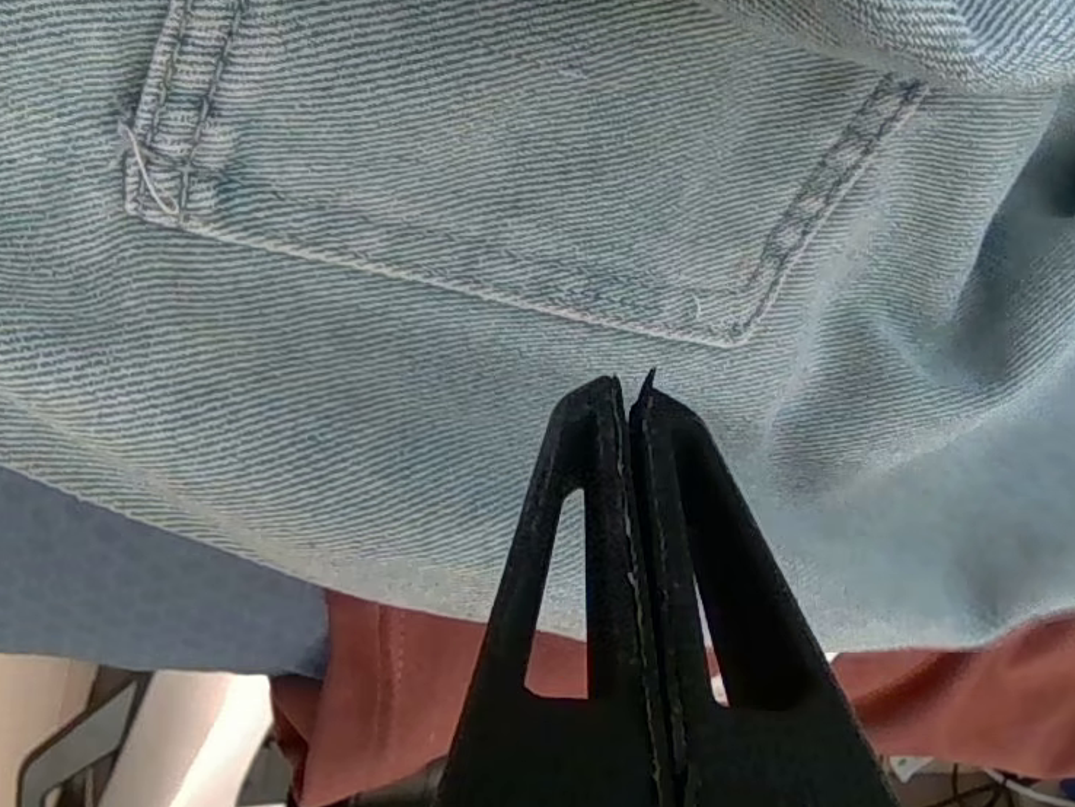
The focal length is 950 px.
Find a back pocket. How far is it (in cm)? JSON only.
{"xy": [446, 112], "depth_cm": 14.3}
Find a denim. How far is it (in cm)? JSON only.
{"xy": [207, 193], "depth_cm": 13.9}
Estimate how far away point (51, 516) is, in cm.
22.0
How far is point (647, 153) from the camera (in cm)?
15.6
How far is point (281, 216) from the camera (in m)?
0.145
